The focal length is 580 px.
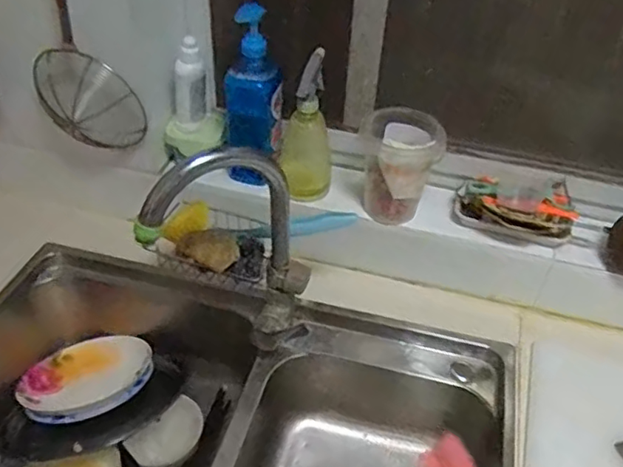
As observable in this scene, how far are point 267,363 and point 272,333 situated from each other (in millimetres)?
77

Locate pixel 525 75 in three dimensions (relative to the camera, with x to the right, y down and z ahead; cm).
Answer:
(40.4, -29.5, 108.7)

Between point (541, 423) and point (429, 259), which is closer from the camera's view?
point (541, 423)

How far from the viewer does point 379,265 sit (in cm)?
99.2

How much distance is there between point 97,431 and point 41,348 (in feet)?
0.559

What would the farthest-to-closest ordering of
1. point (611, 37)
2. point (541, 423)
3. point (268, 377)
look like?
point (611, 37), point (268, 377), point (541, 423)

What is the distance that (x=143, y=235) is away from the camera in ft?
2.025

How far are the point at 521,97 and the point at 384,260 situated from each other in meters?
0.431

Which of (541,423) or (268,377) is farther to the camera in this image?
(268,377)

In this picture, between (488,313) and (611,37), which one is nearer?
(488,313)

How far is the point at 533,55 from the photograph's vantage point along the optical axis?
1.067 m

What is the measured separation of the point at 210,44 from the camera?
95.9 centimetres

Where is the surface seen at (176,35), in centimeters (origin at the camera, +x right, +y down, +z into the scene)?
(-20.6, -30.1, 92.1)

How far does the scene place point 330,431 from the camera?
0.926 m

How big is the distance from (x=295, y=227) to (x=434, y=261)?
0.900 feet

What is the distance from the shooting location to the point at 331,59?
1038 millimetres

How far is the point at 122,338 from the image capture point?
1007 mm

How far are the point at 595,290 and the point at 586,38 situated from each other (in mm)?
466

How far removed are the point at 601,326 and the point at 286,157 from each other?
1.905ft

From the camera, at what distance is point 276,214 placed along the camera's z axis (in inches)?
27.82

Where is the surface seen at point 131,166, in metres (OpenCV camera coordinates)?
(-0.297, -0.108, 0.985)

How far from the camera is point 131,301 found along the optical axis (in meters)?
0.974

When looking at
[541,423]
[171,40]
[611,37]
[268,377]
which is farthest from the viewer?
[611,37]
